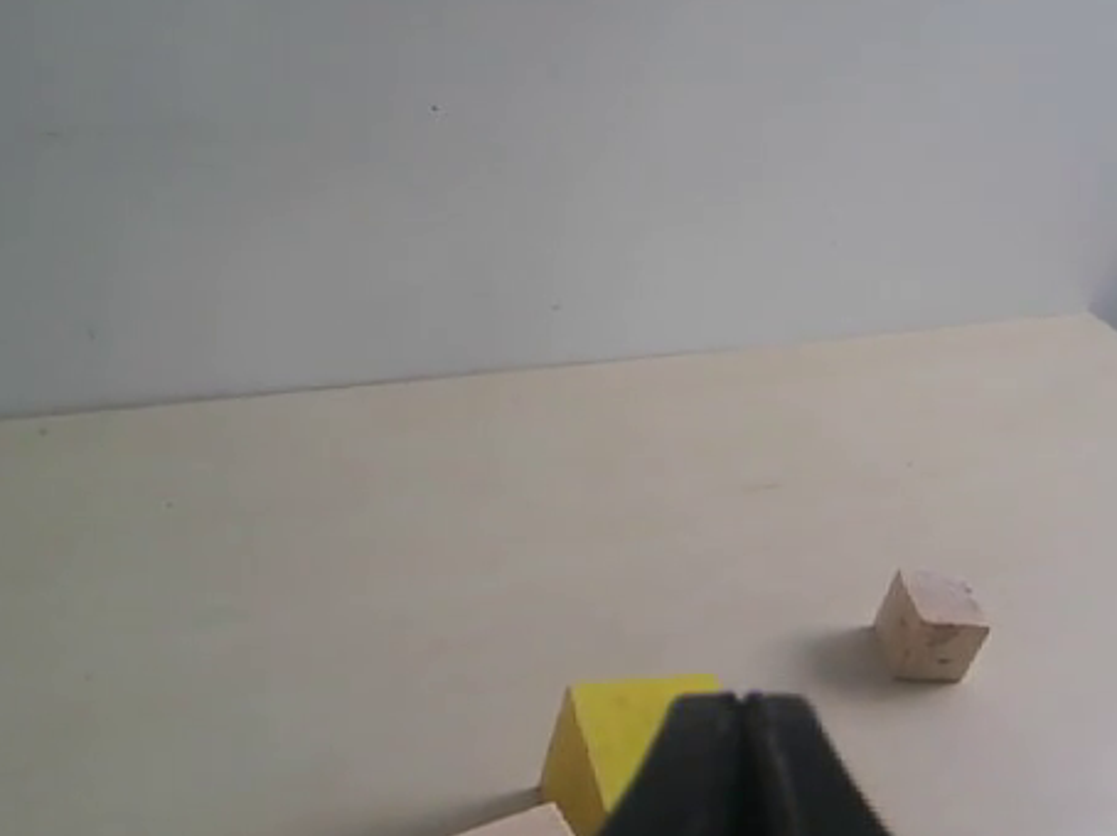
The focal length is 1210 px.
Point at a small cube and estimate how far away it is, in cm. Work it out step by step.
Location: (933, 628)
Opposite edges: (874, 627), (987, 627)
Apparent span = 987 - 874 = 113 px
Actual span ≈ 5.9 cm
Distance = focal length × actual span / apparent span = 1210 × 5.9 / 113 = 63.2 cm
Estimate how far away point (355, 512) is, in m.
0.60
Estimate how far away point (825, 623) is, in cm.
63.4
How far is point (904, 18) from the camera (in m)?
0.75
